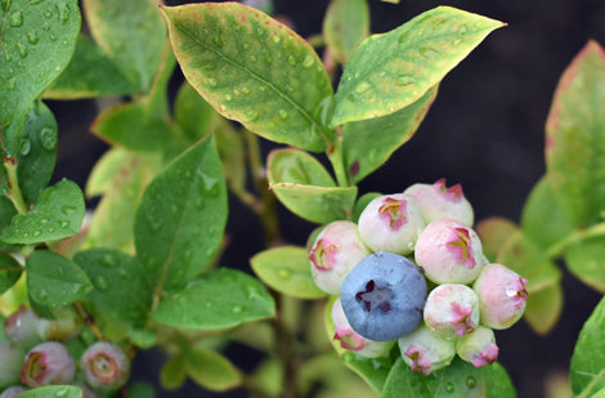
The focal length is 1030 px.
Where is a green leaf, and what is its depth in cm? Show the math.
Pixel: (407, 62)
Edges: (331, 121), (480, 16)
Size in pixels = √((480 − 331)² + (121 − 16)²) = 182 px
Physical size ≈ 3.2 cm
Depth = focal length × physical size / size in pixels = 1030 × 3.2 / 182 = 18.1 cm
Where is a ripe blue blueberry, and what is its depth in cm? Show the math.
Pixel: (384, 296)
Edges: (370, 339), (397, 255)
Size in pixels = √((397 − 370)² + (339 − 255)²) = 88 px
Physical size ≈ 1.5 cm
Depth = focal length × physical size / size in pixels = 1030 × 1.5 / 88 = 17.6 cm
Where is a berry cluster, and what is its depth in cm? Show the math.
Pixel: (417, 280)
Edges: (319, 233), (512, 323)
Size in pixels = √((512 − 319)² + (323 − 233)²) = 213 px
Physical size ≈ 3.7 cm
Depth = focal length × physical size / size in pixels = 1030 × 3.7 / 213 = 17.9 cm
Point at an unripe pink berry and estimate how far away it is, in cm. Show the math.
Pixel: (336, 255)
Edges: (321, 289), (350, 222)
Size in pixels = √((350 − 321)² + (289 − 222)²) = 73 px
Physical size ≈ 1.3 cm
Depth = focal length × physical size / size in pixels = 1030 × 1.3 / 73 = 18.3 cm
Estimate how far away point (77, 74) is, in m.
0.247
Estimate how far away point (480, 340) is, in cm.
18.0
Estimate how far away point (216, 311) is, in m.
0.209
